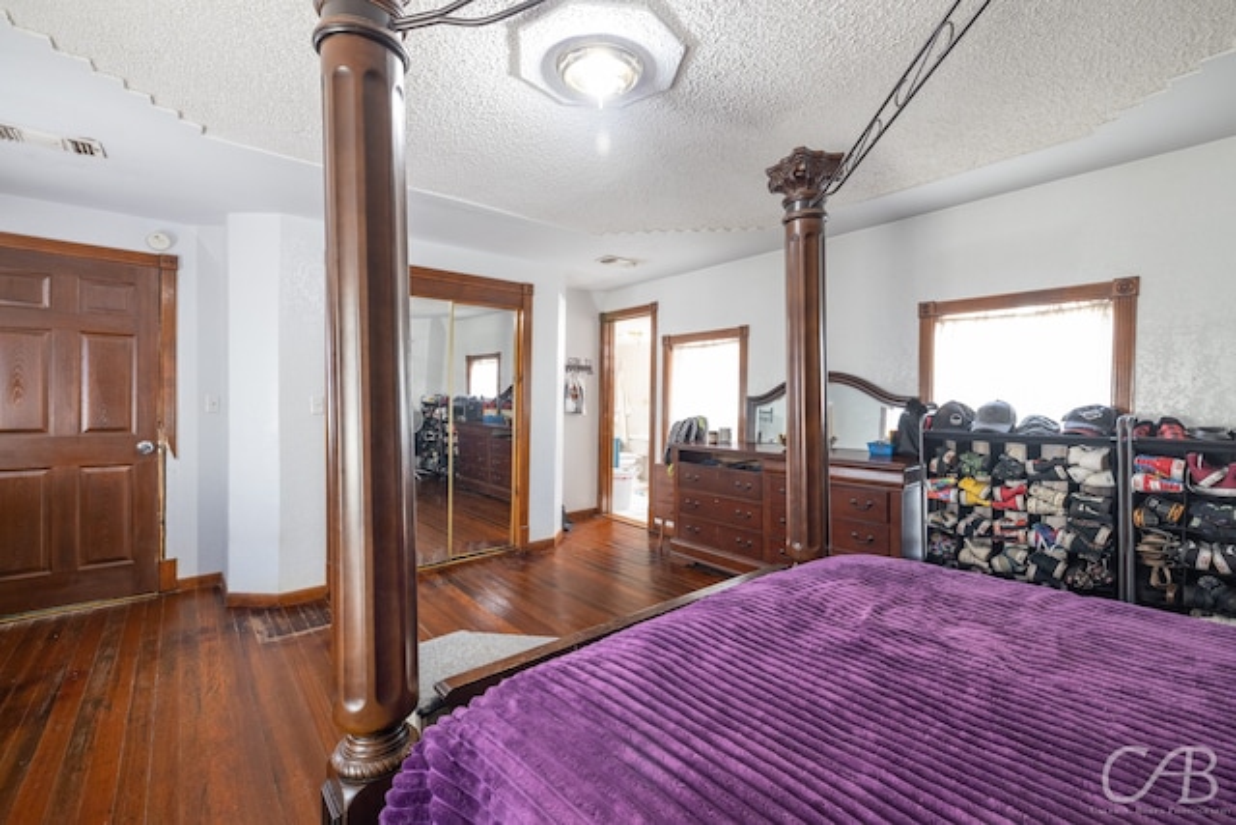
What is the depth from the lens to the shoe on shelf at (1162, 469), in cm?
233.2
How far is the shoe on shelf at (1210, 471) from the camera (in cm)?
227.0
